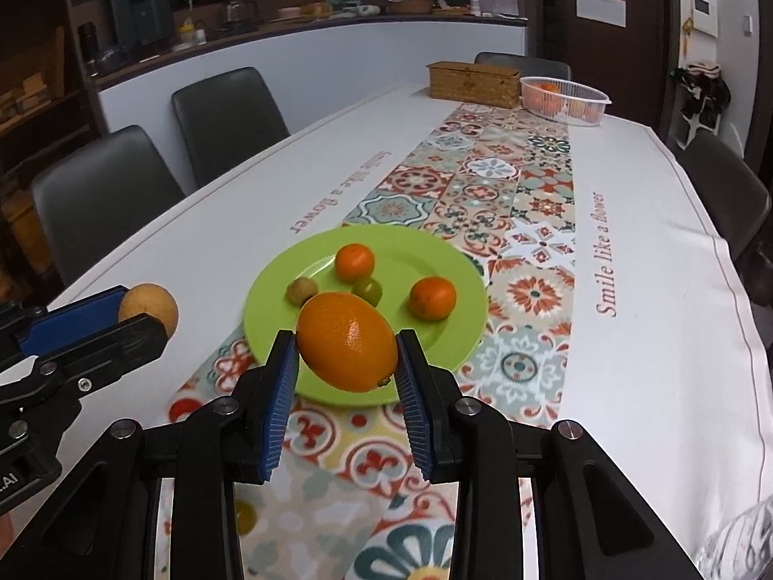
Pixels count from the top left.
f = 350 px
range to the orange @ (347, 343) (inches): 4.0
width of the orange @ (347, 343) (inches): 1.5
